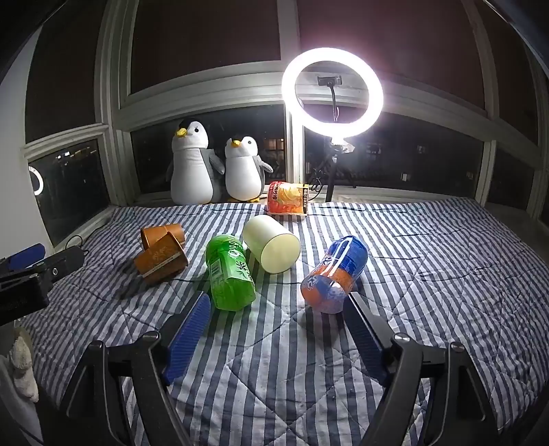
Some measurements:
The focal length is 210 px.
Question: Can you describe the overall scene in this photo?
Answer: Several colourful cup-like containers lie on a striped quilted cloth in front of large windows that look dark outside. Two plush penguins and a glowing ring light are at the back, and black robot gripper parts are visible in the foreground.

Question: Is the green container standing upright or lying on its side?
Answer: Lying on its side

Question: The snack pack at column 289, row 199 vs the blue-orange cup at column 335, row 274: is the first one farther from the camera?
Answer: Yes

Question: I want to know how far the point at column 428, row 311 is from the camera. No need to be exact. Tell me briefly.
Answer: The depth is 25 cm.

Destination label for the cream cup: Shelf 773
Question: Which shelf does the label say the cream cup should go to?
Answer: Shelf 773

